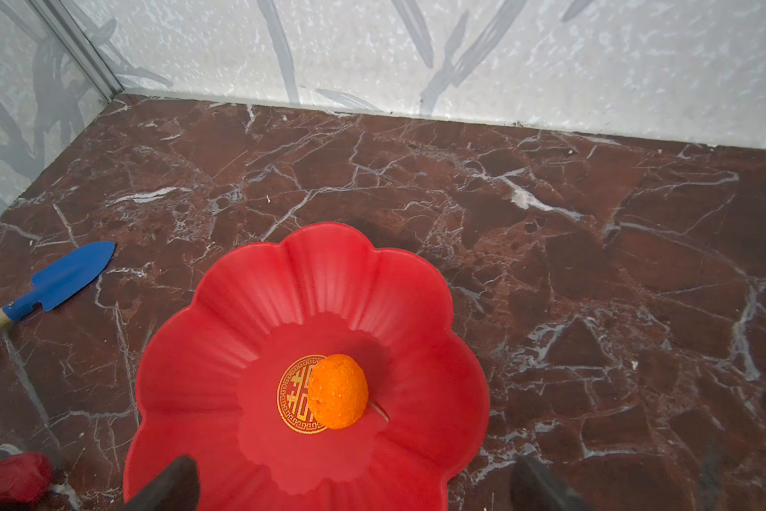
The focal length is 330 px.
[request] Pushing the blue trowel from its left side in the image, would it travel toward the middle or the edge of the photo?
[reply] the middle
[request] Should the camera pan right to bring the blue trowel to the centre of the shot?
[reply] no
